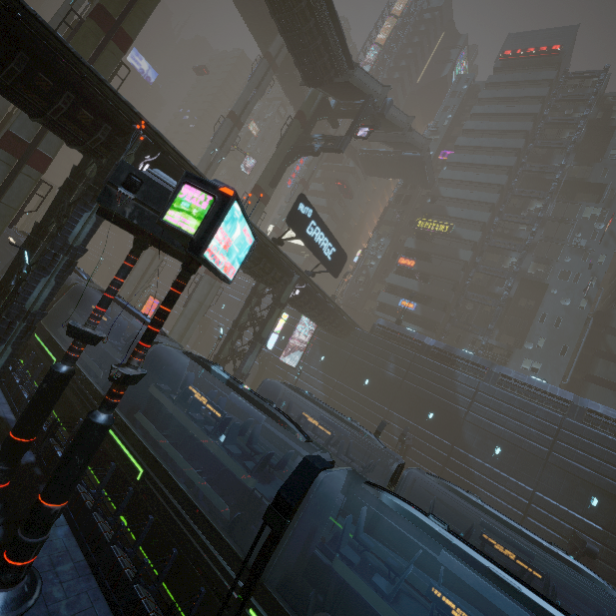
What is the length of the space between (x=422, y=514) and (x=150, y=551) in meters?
7.73

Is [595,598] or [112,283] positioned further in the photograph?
[595,598]

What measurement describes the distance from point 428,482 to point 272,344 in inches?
701

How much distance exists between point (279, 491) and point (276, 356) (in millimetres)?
33528

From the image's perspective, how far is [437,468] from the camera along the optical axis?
27121 mm

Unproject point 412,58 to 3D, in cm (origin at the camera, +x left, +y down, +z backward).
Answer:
(-2091, -4982, -6360)

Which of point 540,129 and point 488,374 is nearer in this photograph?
point 488,374

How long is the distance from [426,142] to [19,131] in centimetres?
4334

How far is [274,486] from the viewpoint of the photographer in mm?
9780

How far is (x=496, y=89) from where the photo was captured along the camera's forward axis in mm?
49221

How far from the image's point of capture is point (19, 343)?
41.1 feet

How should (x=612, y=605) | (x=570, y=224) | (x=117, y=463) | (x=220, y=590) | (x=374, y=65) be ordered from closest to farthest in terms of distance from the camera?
(x=220, y=590), (x=117, y=463), (x=612, y=605), (x=570, y=224), (x=374, y=65)

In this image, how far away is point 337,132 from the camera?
53.5 metres

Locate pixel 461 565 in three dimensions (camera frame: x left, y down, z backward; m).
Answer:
(-3.71, 6.22, -7.77)

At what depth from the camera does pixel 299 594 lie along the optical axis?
28.4 ft

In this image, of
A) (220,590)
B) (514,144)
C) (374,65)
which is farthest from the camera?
(374,65)

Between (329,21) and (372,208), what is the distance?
47.0m

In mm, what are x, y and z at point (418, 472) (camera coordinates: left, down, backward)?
(-9542, 14179, -27633)

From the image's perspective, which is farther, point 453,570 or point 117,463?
point 117,463

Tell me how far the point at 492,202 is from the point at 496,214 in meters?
1.69

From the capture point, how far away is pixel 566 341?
120ft

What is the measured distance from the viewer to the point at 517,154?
147ft

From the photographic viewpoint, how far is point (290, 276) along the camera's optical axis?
23.2m
